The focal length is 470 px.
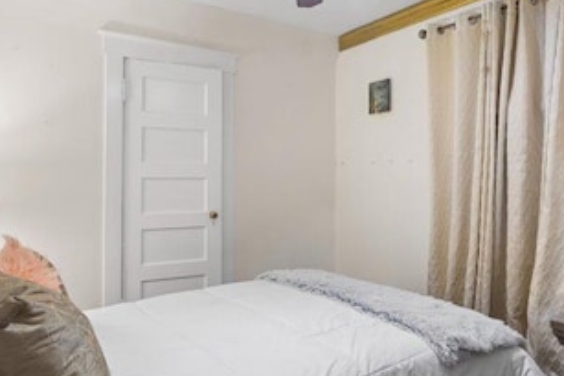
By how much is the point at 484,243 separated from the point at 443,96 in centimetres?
103

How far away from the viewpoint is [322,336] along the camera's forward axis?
1.75m

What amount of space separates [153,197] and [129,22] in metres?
1.16

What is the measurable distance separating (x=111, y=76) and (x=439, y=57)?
217cm

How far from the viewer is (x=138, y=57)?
3275 mm

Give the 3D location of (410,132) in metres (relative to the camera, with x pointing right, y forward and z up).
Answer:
(0.97, 3.41, 0.41)

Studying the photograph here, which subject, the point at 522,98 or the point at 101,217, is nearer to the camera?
the point at 522,98

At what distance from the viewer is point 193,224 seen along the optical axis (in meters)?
3.47

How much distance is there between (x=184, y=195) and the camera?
3.45 m

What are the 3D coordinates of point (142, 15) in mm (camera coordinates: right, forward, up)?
(-904, 3309, 1153)

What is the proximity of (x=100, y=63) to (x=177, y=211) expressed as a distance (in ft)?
3.54

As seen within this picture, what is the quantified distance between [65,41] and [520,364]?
10.1 ft

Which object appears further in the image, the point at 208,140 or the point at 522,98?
the point at 208,140

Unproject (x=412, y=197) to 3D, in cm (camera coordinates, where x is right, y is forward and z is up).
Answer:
(99, 340, -7)

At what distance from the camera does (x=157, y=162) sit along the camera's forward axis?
11.0ft

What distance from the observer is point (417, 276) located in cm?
335

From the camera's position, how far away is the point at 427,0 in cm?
320

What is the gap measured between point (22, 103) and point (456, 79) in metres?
2.65

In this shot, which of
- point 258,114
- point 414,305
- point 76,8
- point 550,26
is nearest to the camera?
point 414,305

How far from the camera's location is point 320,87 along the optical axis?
13.2 feet

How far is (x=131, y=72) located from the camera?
129 inches

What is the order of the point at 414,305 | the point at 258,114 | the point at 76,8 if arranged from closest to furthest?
the point at 414,305, the point at 76,8, the point at 258,114

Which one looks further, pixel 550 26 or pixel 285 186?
pixel 285 186
